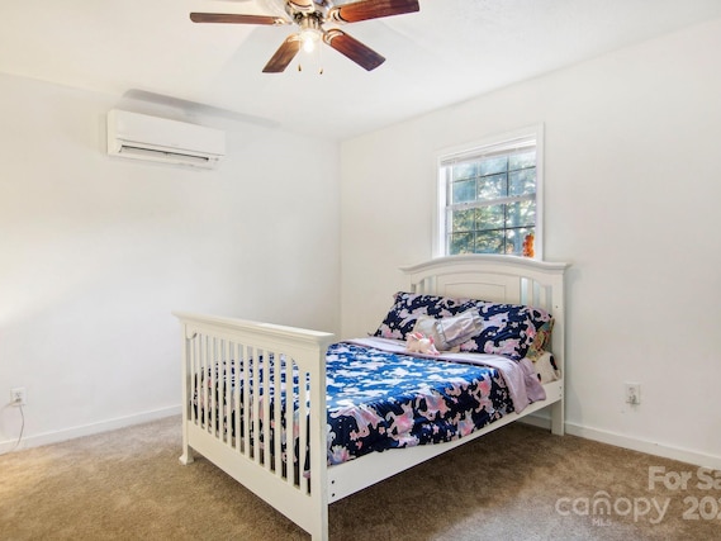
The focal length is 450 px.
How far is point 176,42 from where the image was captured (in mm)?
2516

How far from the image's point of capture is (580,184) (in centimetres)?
286

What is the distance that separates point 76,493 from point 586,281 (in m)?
3.06

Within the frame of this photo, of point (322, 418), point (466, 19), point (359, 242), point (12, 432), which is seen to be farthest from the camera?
point (359, 242)

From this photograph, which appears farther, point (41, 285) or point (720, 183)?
point (41, 285)

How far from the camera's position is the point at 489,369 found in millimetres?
2456

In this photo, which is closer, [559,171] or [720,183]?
[720,183]

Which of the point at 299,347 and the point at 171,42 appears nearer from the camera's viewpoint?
the point at 299,347

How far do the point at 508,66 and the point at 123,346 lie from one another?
3246 millimetres

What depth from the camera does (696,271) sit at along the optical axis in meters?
2.40

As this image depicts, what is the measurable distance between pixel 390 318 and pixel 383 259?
83cm

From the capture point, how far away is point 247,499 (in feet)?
7.05

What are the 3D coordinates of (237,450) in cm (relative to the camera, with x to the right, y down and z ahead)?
(-57, 83, 212)

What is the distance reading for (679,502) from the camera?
204 centimetres

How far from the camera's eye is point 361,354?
9.63 ft

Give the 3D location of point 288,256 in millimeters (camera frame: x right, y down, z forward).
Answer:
(-659, -128, 4186)

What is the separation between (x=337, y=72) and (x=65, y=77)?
175 cm

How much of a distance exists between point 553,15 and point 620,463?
240 centimetres

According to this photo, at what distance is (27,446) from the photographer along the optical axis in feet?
9.53

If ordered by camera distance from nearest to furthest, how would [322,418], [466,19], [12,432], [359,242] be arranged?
[322,418], [466,19], [12,432], [359,242]

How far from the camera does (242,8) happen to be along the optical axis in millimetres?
2170

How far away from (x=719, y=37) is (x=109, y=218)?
152 inches

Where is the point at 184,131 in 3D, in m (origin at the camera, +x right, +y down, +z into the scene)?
(-1.30, -1.03, 3.39)
